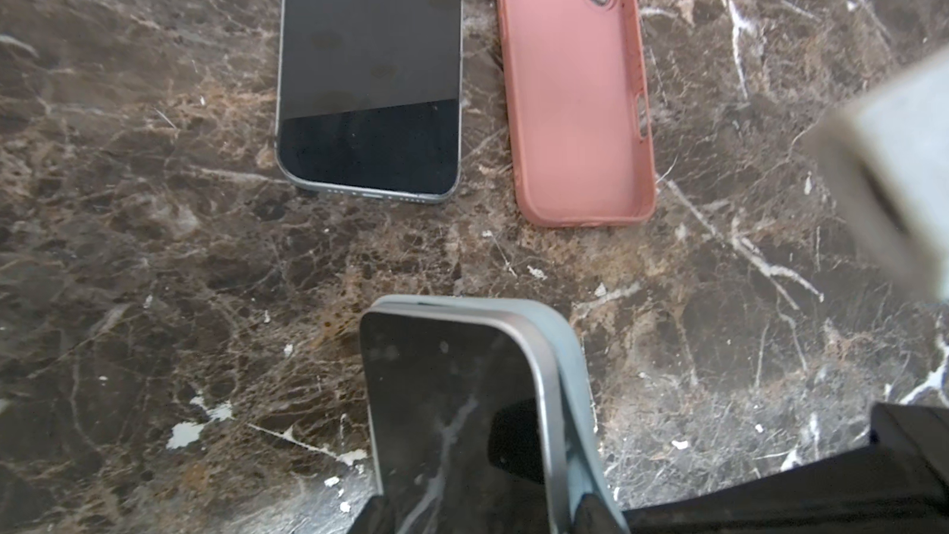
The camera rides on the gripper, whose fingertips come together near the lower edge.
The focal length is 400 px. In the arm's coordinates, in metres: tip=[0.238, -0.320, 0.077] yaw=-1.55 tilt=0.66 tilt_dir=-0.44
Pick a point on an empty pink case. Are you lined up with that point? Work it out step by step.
Empty pink case: at (575, 92)
Going straight down, the gripper lands at: (418, 450)
Offset right in the picture: about 0.076 m
Offset up in the picture: about 0.156 m
Picture right, in the arm's axes = (cos(yaw), sin(yaw)) = (cos(-1.55), sin(-1.55)) = (0.021, -1.000)
Picture up, in the arm's axes = (-sin(yaw), cos(yaw)) = (1.000, 0.021)
Move = offset right * picture right + offset up * picture up = 0.076 * (0.021, -1.000) + 0.156 * (1.000, 0.021) = (0.158, -0.073) m
Target = tip + move = (0.238, -0.320) + (0.158, -0.073) = (0.396, -0.393) m
Length of the move = sqrt(0.158^2 + (-0.073)^2) = 0.174 m
Lined up (within 0.02 m)? 0.174 >= 0.02, so no
